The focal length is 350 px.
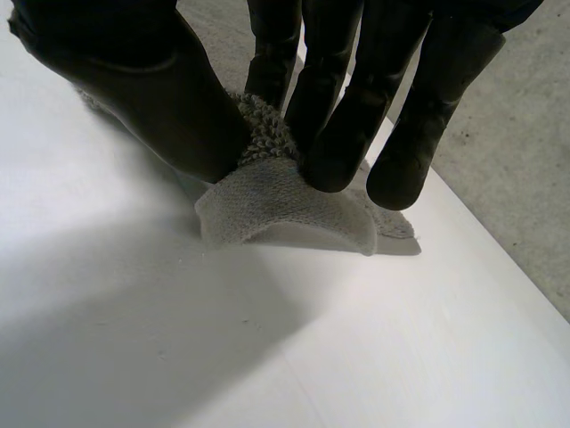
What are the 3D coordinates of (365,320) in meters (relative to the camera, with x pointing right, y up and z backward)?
(0.053, -0.070, -0.224)

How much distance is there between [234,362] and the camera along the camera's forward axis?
15.2 cm

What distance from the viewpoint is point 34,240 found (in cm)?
13.5

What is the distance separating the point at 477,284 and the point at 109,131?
387 mm

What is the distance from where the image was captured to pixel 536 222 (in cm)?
55.2

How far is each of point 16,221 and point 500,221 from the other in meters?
0.647

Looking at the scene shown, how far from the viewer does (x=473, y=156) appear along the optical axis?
23.40 inches

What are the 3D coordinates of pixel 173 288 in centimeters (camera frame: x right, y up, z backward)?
(-4.8, -3.4, -15.6)

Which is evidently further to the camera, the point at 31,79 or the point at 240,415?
the point at 31,79

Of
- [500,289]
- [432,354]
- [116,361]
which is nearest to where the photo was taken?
[116,361]

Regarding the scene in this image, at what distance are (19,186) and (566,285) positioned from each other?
0.689m

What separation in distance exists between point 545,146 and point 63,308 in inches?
25.42

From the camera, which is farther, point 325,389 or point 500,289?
point 500,289

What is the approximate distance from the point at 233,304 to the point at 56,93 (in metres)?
0.146

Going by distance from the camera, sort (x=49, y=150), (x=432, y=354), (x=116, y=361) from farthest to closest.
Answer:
1. (x=432, y=354)
2. (x=49, y=150)
3. (x=116, y=361)

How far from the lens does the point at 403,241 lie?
1.069 ft

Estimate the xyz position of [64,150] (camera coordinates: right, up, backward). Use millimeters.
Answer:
(-104, 29, -167)

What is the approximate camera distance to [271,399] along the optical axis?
0.151 metres

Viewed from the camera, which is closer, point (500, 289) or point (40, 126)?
point (40, 126)

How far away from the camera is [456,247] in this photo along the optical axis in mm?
419

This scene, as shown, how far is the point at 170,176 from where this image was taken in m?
0.195

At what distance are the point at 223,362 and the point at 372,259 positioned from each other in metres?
0.160

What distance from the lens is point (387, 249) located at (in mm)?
300
